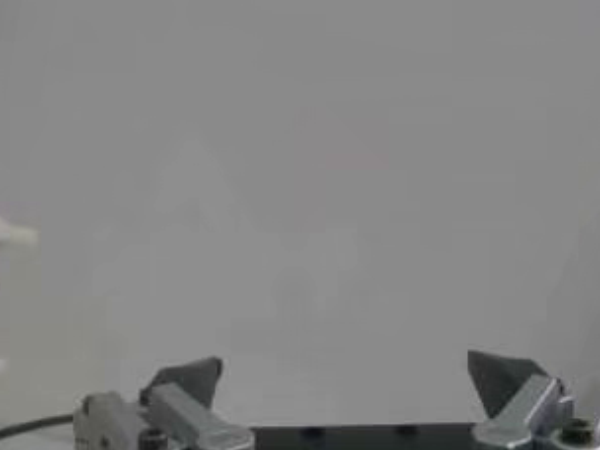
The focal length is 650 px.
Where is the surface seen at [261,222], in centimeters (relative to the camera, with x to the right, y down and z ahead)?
(-3.6, -0.3, 63.2)

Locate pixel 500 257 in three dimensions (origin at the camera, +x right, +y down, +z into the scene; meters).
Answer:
(0.199, 0.032, 0.636)

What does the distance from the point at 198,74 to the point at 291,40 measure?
97 millimetres

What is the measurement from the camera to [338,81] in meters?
0.641

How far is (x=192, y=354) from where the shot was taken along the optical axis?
621mm

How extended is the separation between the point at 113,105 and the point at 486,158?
36.9 cm

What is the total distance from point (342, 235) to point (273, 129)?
124 mm

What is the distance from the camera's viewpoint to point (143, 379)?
616mm

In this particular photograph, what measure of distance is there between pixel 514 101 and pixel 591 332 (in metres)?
0.244

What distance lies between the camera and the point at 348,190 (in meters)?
0.636

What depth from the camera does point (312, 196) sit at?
0.635m

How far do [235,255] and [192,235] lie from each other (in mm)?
46

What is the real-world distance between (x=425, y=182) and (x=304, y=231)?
12.8 cm

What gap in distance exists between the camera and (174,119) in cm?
63.6

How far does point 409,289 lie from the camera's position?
2.072 feet

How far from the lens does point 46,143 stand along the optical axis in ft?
2.082

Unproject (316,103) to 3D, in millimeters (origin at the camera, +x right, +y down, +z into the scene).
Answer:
(17, -119, 640)

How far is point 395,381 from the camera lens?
624mm
